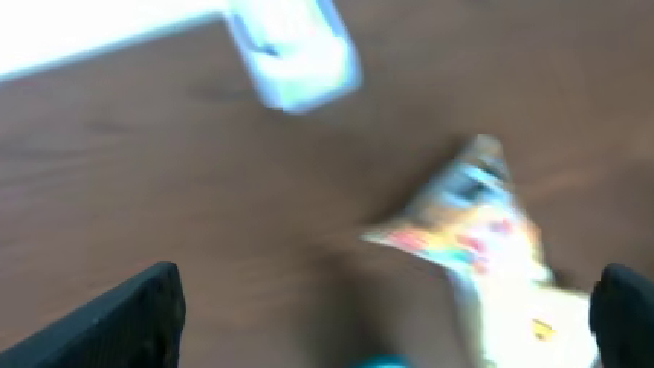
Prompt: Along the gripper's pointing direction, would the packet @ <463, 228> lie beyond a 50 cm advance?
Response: nope

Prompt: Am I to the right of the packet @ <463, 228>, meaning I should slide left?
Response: nope

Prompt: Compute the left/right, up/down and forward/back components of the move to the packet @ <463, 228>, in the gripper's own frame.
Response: right: 6.2 cm, down: 17.5 cm, forward: 23.7 cm

